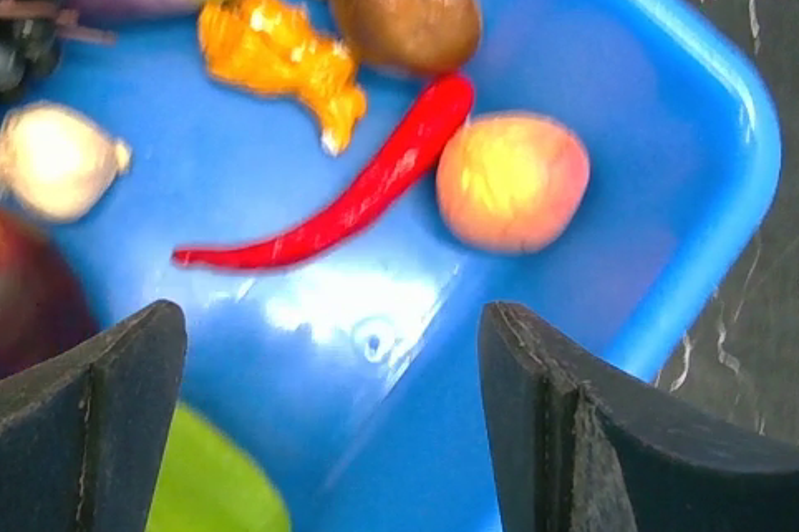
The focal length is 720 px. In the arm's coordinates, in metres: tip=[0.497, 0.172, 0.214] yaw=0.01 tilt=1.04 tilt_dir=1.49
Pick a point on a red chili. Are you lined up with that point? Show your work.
Red chili: pixel (410, 153)
Where the gripper would land if it went straight down: (284, 329)
Offset right in the image ≈ 0.056 m
Offset up in the image ≈ 0.079 m
Image right, in the arm's axes = (cos(yaw), sin(yaw)) = (cos(0.01), sin(0.01)) = (1.000, 0.010)
Image up, in the arm's axes = (-sin(yaw), cos(yaw)) = (-0.010, 1.000)
Move = offset right · image right + offset up · image up = 0.056 · (1.000, 0.010) + 0.079 · (-0.010, 1.000) = (0.055, 0.080) m
Target = tip + move = (0.497, 0.172) + (0.055, 0.080) = (0.552, 0.252) m
Distance to move = √(0.055² + 0.080²) = 0.097 m
Lined up (within 0.02 m)? 0.097 ≥ 0.02, so no
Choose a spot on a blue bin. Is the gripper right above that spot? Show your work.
Blue bin: pixel (330, 352)
Where the gripper would land if it went straight down: (284, 329)
Offset right in the image ≈ 0.022 m
Offset up in the image ≈ -0.010 m
Image right, in the arm's axes = (cos(yaw), sin(yaw)) = (cos(0.01), sin(0.01)) = (1.000, 0.010)
Image up, in the arm's axes = (-sin(yaw), cos(yaw)) = (-0.010, 1.000)
Move = offset right · image right + offset up · image up = 0.022 · (1.000, 0.010) + (-0.010) · (-0.010, 1.000) = (0.022, -0.010) m
Target = tip + move = (0.497, 0.172) + (0.022, -0.010) = (0.519, 0.162) m
Distance to move = √(0.022² + (-0.010)²) = 0.024 m
Lined up (within 0.02 m)? 0.024 ≥ 0.02, so no
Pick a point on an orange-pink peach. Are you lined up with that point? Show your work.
Orange-pink peach: pixel (511, 169)
Where the gripper would land if it went straight down: (284, 329)
Offset right in the image ≈ 0.092 m
Offset up in the image ≈ 0.065 m
Image right, in the arm's axes = (cos(yaw), sin(yaw)) = (cos(0.01), sin(0.01)) = (1.000, 0.010)
Image up, in the arm's axes = (-sin(yaw), cos(yaw)) = (-0.010, 1.000)
Move = offset right · image right + offset up · image up = 0.092 · (1.000, 0.010) + 0.065 · (-0.010, 1.000) = (0.091, 0.066) m
Target = tip + move = (0.497, 0.172) + (0.091, 0.066) = (0.588, 0.238) m
Distance to move = √(0.091² + 0.066²) = 0.112 m
Lined up (within 0.02 m)? 0.112 ≥ 0.02, so no
